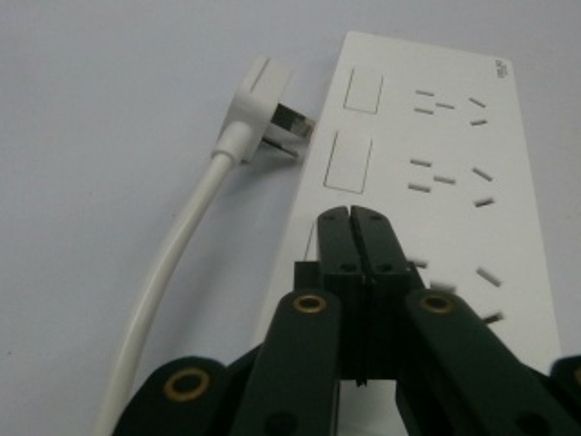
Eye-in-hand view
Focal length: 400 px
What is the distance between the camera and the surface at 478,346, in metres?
Approximately 0.059 m.
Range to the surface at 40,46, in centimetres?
Approximately 22.3 cm.
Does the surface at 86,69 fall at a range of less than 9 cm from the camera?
No.
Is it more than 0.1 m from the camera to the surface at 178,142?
Yes.
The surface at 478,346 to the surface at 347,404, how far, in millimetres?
Approximately 35 mm.
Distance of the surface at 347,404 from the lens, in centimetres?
Approximately 8.2 cm.
